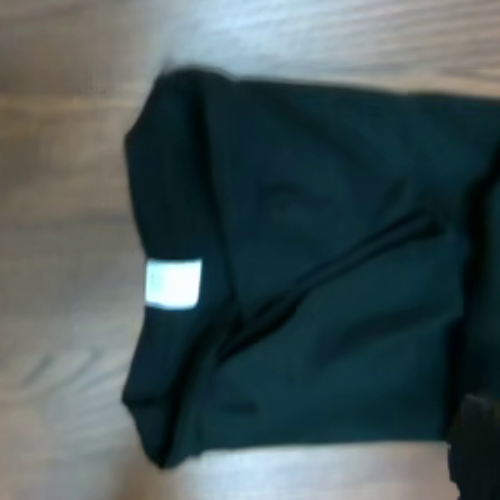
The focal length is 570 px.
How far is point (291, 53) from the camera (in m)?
0.316
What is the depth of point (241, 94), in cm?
30.3
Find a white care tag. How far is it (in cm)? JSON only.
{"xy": [171, 274], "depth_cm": 33.7}
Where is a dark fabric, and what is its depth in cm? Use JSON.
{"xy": [453, 244], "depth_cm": 33.6}
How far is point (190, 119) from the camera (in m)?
0.313
